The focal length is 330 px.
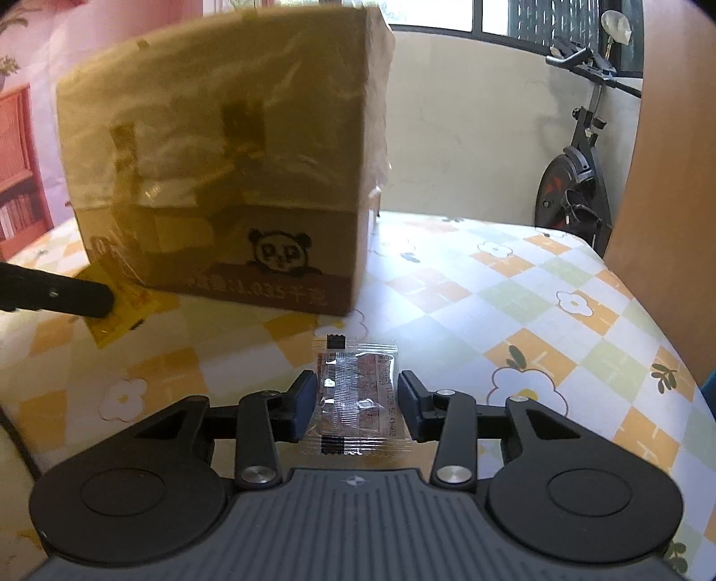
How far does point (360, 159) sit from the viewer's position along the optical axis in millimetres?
181

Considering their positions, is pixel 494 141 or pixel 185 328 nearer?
pixel 185 328

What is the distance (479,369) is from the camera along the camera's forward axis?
0.203m

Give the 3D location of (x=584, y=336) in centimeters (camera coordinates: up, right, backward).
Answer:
(-3.3, 18.7, -22.6)

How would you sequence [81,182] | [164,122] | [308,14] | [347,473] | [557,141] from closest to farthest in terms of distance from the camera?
[347,473], [308,14], [164,122], [81,182], [557,141]

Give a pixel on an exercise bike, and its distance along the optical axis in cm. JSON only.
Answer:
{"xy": [577, 170], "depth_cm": 94.6}

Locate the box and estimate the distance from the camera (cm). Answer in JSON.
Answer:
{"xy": [224, 170], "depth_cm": 19.1}

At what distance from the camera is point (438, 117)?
1343mm

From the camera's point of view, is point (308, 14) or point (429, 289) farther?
point (429, 289)

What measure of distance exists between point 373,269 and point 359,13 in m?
0.217

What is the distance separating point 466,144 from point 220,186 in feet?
4.849

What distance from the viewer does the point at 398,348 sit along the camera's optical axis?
0.722ft

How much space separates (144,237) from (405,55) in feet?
4.884

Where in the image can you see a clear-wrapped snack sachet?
(358, 398)

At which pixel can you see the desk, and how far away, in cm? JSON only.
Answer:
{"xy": [515, 286], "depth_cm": 28.6}

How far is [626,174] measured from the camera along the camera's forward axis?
0.947 meters

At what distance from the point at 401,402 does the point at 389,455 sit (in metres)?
0.030

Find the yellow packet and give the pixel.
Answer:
[125,313]

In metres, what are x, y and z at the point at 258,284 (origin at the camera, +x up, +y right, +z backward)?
(0.009, -0.072, -0.241)

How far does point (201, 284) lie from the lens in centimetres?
25.4

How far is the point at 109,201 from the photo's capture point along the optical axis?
8.69 inches

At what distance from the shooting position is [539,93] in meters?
1.151
